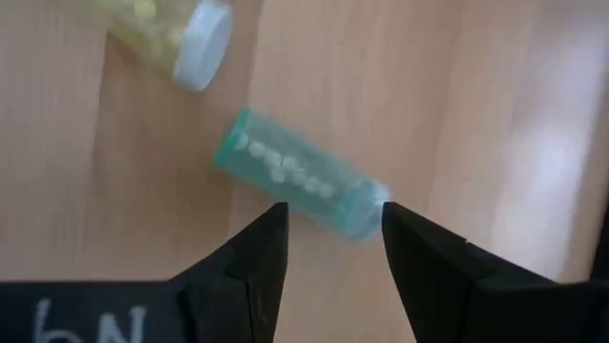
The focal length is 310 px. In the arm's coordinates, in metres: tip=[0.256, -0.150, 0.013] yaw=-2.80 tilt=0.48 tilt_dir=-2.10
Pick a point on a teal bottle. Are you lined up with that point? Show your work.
Teal bottle: at (300, 184)
Going straight down, the gripper lands at: (324, 220)
Gap right in the image: about -0.010 m
Gap up in the image: about 0.014 m
Image right, in the arm's axes = (cos(yaw), sin(yaw)) = (cos(-2.80), sin(-2.80)) = (-0.942, -0.335)
Image up, in the arm's axes = (-sin(yaw), cos(yaw)) = (0.335, -0.942)
Move = gap right * image right + gap up * image up = -0.010 * (-0.942, -0.335) + 0.014 * (0.335, -0.942) = (0.014, -0.010) m
New position = tip + move = (0.256, -0.150) + (0.014, -0.010) = (0.270, -0.160) m
Length of the move = sqrt(0.014^2 + (-0.010)^2) = 0.017 m
Lined up (within 0.02 m)? 0.017 < 0.02, so yes
